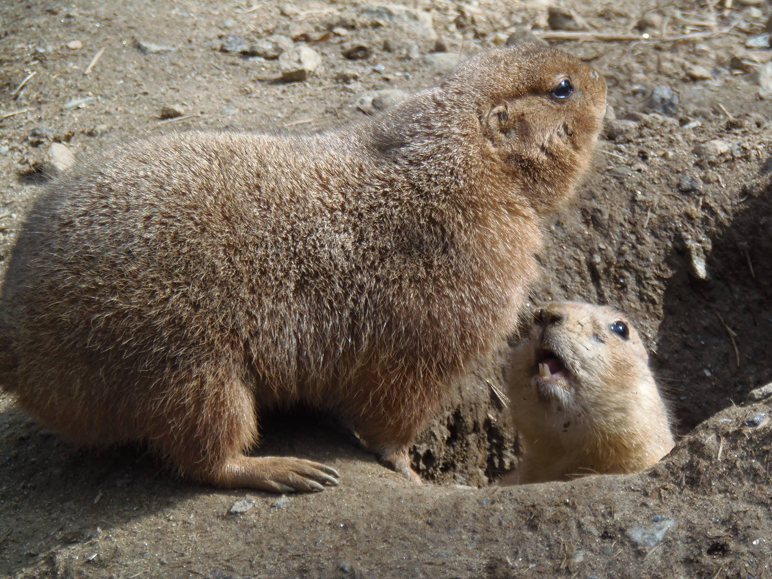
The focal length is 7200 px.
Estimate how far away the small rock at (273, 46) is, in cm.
400.0
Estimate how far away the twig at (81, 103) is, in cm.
400.0
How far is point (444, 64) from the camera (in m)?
3.96
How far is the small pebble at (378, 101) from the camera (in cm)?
390.0
